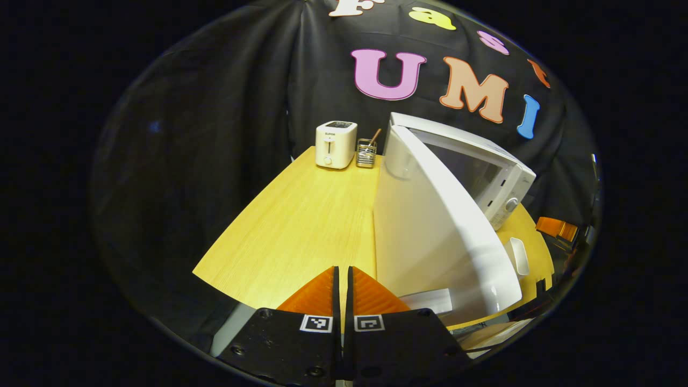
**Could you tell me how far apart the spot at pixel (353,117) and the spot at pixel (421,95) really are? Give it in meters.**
Close to 0.351 m.

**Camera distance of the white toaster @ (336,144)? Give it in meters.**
0.575 m, roughly.

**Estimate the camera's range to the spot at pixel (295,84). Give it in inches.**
About 25.4 in from the camera.

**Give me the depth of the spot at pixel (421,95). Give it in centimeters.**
I'd say 57.1 cm.

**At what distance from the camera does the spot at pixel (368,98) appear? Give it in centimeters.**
Looks like 67.5 cm.

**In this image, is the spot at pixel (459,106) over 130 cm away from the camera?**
No.

